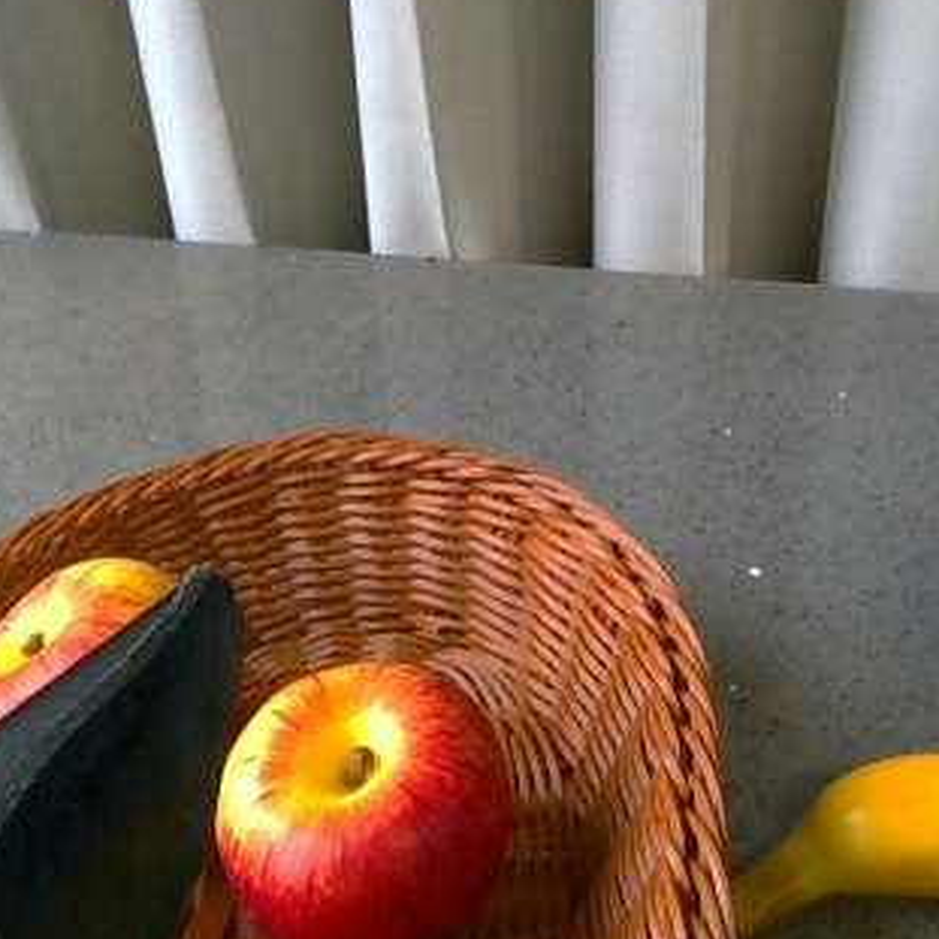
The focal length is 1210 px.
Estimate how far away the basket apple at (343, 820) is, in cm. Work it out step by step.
Real size ≈ 6.8 cm
Endpoints: (225, 860), (506, 766)
Size in the image = √((506 - 225)² + (860 - 766)²) = 296 px
Depth = focal length · real size / size in the image = 1210 · 6.8 / 296 = 27.8 cm
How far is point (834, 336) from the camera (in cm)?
62.4
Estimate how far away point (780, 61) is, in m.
0.63
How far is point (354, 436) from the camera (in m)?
0.41
